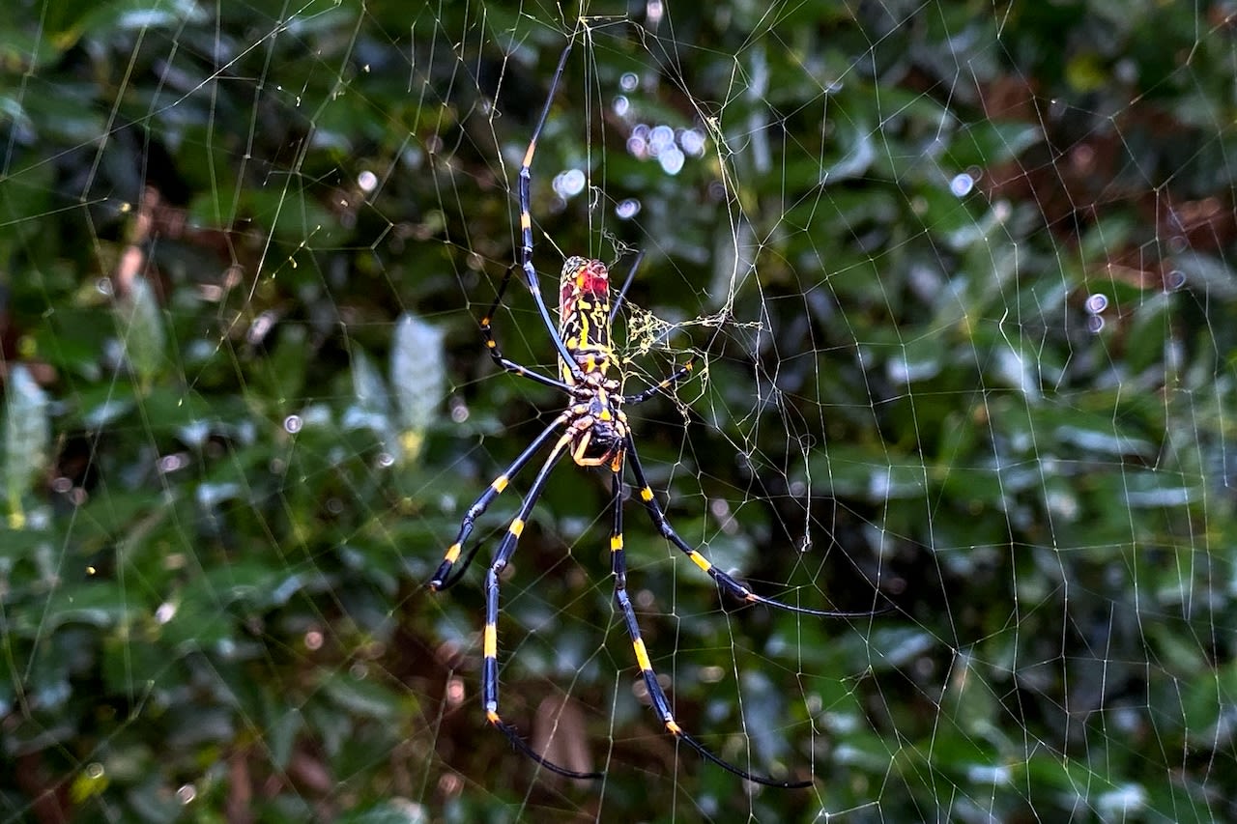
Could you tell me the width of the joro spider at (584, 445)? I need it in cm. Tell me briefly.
For the joro spider at (584, 445), the width is 4.8cm.
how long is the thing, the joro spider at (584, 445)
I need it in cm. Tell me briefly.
At its longest, the joro spider at (584, 445) measures roughly 8.4cm.
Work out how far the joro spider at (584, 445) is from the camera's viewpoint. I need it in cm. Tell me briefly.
The distance between the lens and the joro spider at (584, 445) is 12.8cm.
